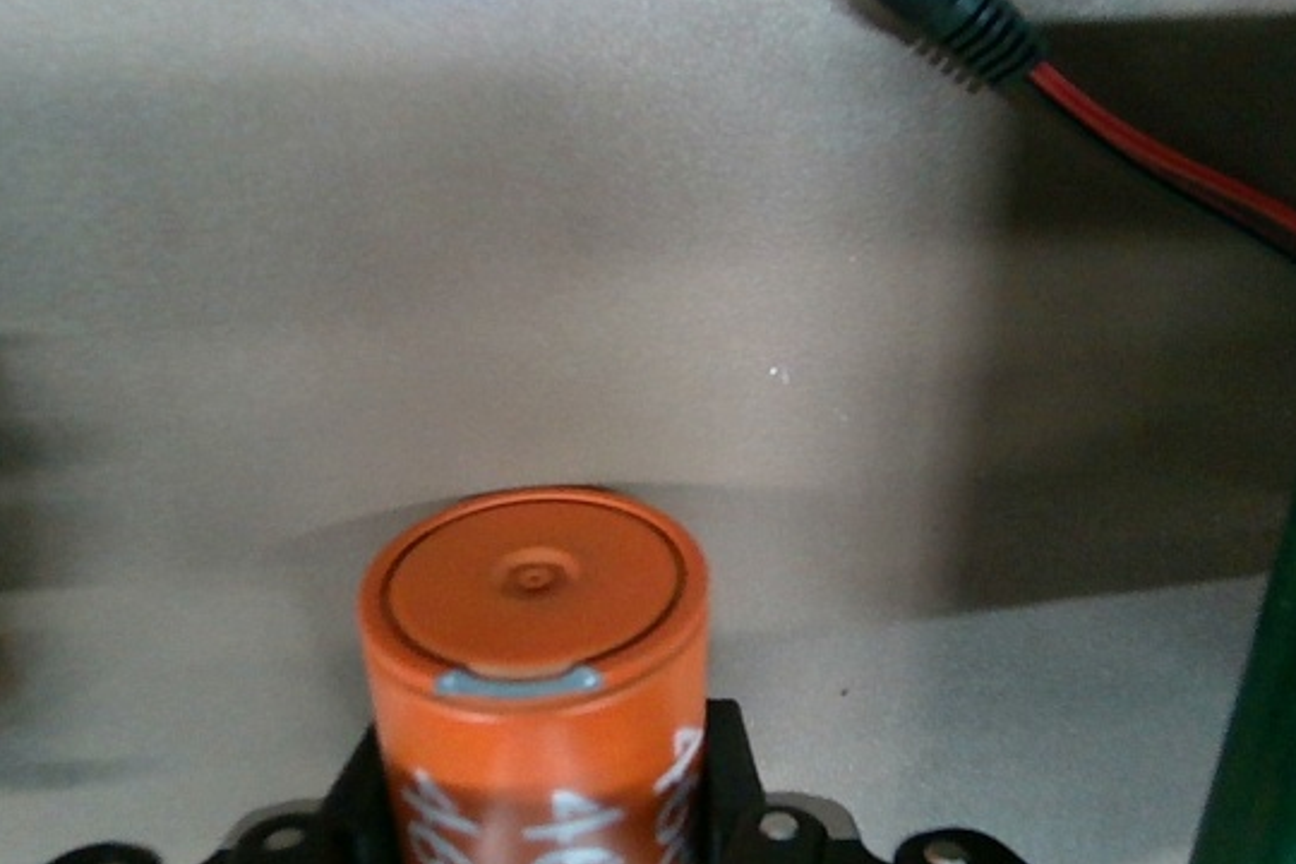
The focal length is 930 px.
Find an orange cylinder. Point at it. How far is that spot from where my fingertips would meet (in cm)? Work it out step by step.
Where the fingertips would meet: at (561, 751), depth ≈ 16.4 cm
Orange cylinder: at (534, 622), depth ≈ 11.5 cm
Ahead = object depth - fingertip depth = 11.5 - 16.4 = -4.9 cm
Right of the fingertips ≈ 0.0 cm
Down from the fingertips ≈ -3.5 cm
Distance = √(ahead² + right² + down²) = √((-4.9)² + 0.0² + (-3.5)²) = 6.0 cm
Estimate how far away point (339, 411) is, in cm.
13.2
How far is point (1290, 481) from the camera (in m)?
0.153
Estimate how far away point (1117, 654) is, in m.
0.166
